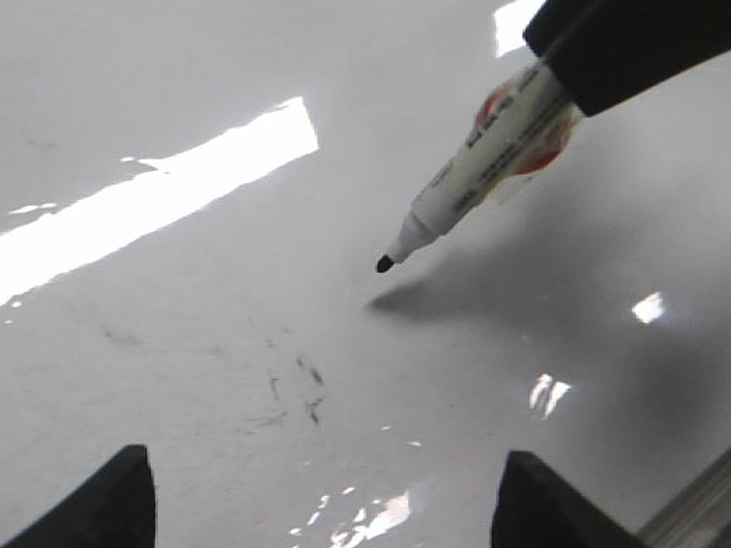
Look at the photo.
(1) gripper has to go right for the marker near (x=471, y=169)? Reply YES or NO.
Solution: YES.
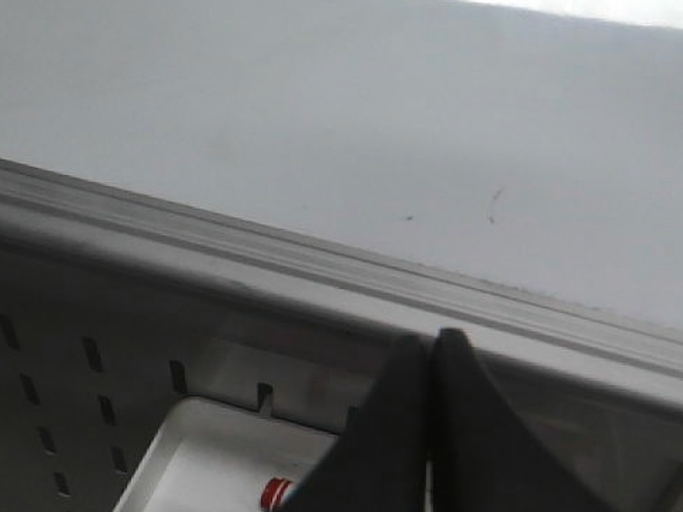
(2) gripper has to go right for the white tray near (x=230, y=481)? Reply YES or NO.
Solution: NO.
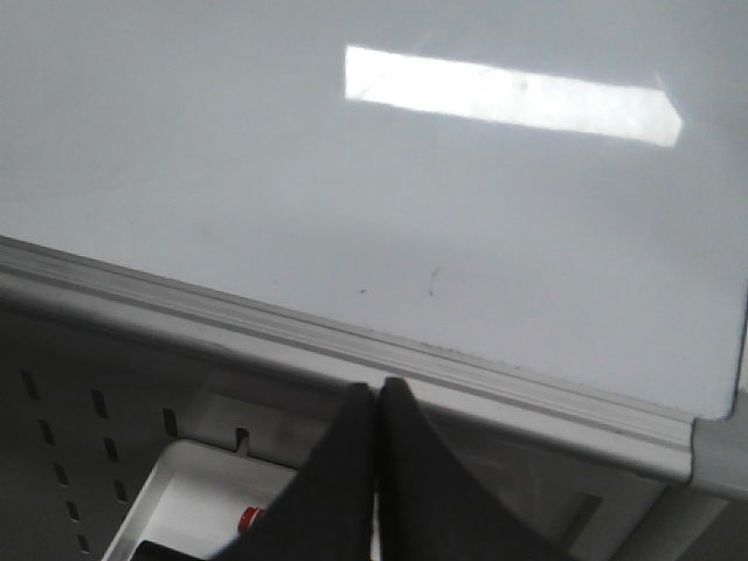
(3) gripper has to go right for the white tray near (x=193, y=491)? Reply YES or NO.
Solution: NO.
